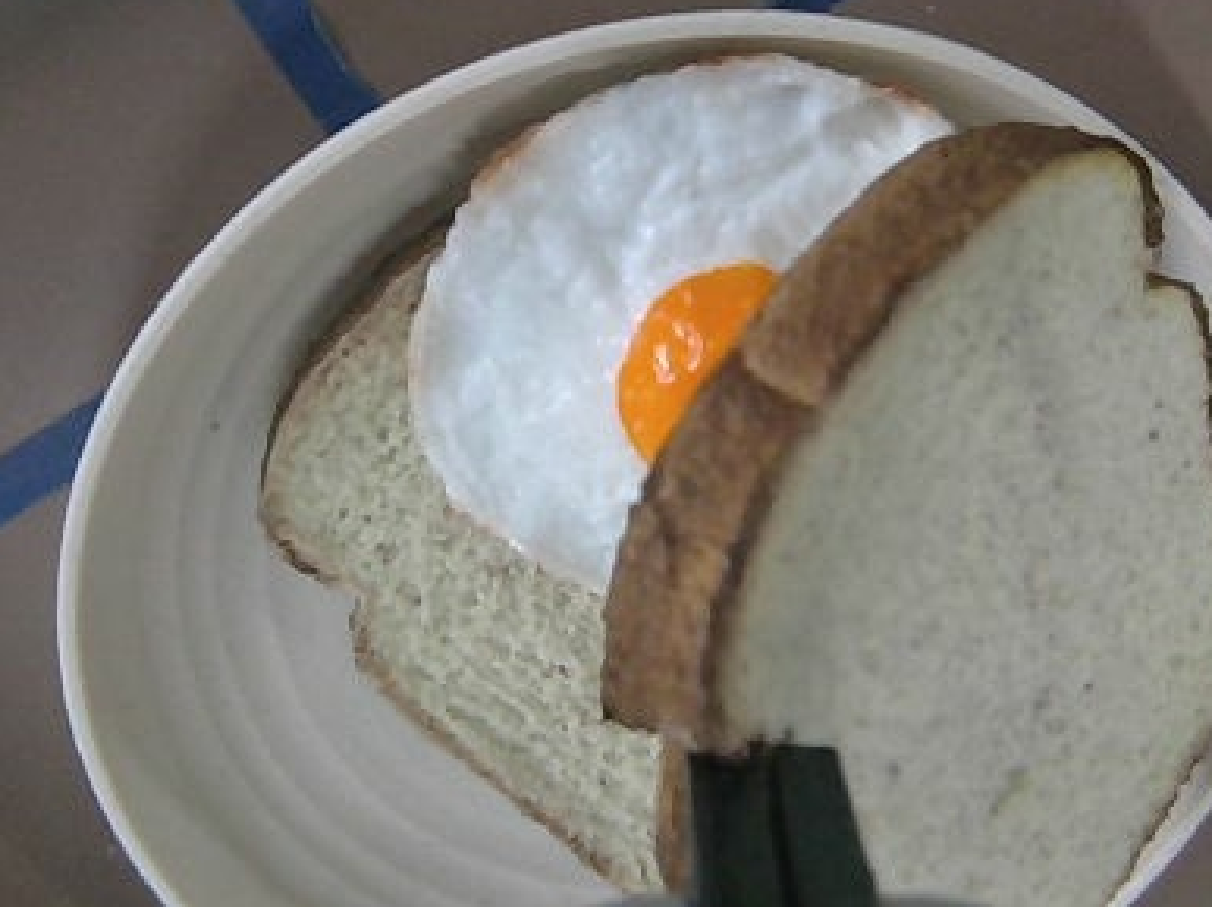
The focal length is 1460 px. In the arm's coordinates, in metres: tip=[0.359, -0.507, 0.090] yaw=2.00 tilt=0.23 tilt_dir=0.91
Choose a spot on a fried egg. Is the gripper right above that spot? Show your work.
Fried egg: at (648, 309)
Where the gripper would land: (661, 477)
Offset right in the picture ≈ -0.004 m
Offset up in the picture ≈ 0.040 m
Picture right, in the arm's axes = (cos(yaw), sin(yaw)) = (cos(2.00), sin(2.00)) = (-0.416, 0.909)
Picture up, in the arm's axes = (-sin(yaw), cos(yaw)) = (-0.909, -0.416)
Move = offset right × picture right + offset up × picture up = -0.004 × (-0.416, 0.909) + 0.040 × (-0.909, -0.416) = (-0.035, -0.020) m
New position = tip + move = (0.359, -0.507) + (-0.035, -0.020) = (0.324, -0.527) m
Length of the move = √((-0.035)² + (-0.020)²) = 0.040 m
Lined up (within 0.02 m)? 0.040 ≥ 0.02, so no
